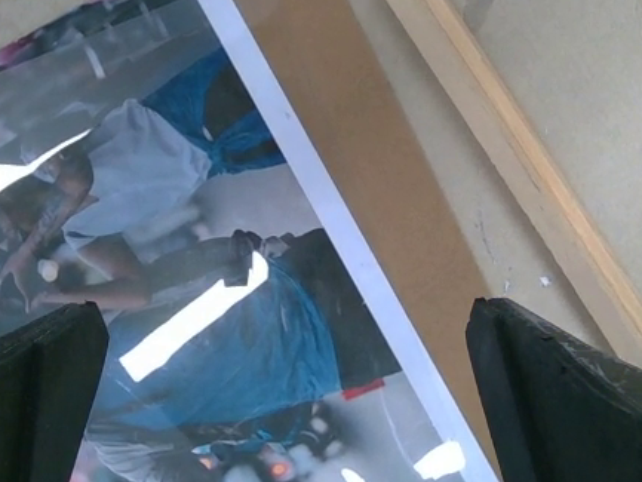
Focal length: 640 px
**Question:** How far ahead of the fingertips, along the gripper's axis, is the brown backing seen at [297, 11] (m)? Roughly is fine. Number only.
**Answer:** 0.22

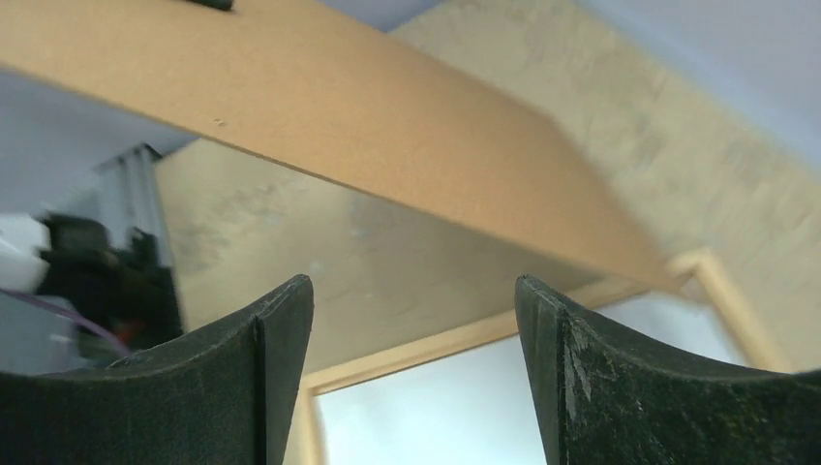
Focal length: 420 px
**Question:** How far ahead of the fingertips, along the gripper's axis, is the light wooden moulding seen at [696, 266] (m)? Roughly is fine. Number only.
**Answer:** 0.15

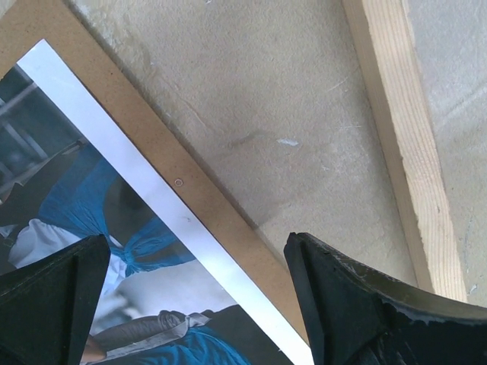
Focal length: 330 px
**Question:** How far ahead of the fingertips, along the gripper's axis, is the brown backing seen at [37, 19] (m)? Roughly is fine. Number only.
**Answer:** 0.06

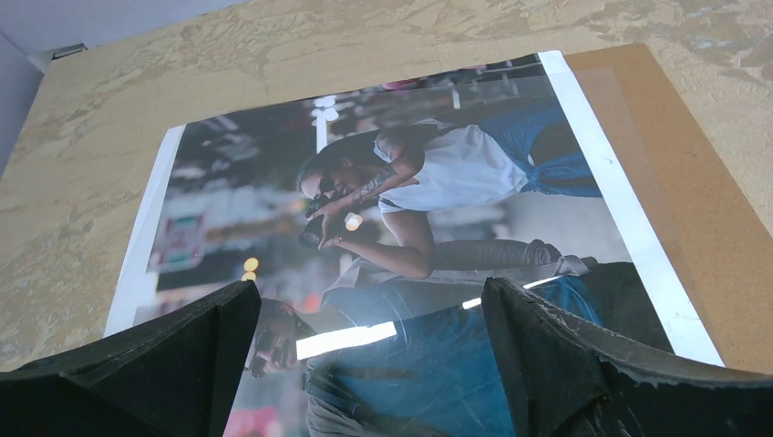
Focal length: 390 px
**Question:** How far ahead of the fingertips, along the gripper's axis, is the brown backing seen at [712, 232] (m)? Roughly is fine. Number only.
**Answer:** 0.04

